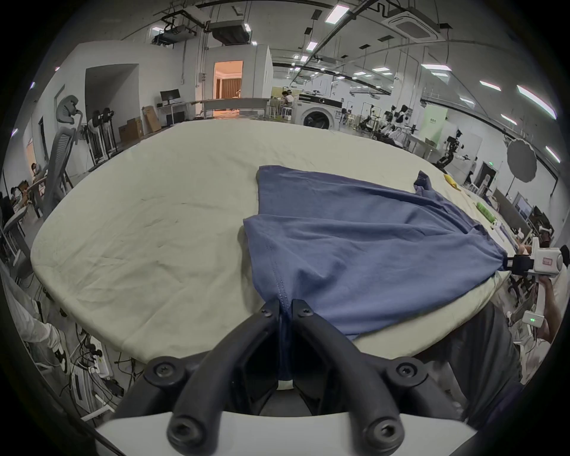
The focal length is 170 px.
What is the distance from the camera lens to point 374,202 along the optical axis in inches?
11.33

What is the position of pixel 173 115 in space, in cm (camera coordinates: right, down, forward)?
(-363.8, -368.5, 385.9)

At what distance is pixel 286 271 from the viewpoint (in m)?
0.141

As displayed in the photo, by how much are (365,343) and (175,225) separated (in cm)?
25.2

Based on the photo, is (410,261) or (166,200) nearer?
(410,261)

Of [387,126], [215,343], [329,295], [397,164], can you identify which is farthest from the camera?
[387,126]

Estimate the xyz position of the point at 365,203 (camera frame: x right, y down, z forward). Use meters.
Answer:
(0.144, -0.045, 0.280)

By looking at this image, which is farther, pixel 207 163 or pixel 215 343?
pixel 207 163

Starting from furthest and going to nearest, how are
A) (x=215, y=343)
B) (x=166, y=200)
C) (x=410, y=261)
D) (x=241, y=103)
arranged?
1. (x=241, y=103)
2. (x=166, y=200)
3. (x=410, y=261)
4. (x=215, y=343)

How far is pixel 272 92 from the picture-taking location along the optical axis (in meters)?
5.609

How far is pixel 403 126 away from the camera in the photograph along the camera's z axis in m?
3.547

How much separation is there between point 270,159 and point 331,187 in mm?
178

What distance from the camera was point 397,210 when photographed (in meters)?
0.276

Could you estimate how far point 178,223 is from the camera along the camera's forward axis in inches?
7.55

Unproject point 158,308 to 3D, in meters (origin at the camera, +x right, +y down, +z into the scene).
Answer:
(-0.115, 0.072, 0.112)

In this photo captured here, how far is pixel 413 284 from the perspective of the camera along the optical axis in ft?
0.515

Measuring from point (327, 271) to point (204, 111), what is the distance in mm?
2301

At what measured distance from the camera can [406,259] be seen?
0.187 metres

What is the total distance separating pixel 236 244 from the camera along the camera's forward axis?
184 mm

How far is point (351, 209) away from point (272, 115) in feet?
22.199

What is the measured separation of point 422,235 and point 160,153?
0.673 m

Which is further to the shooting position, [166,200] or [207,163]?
[207,163]

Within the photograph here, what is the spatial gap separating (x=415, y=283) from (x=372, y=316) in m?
0.084
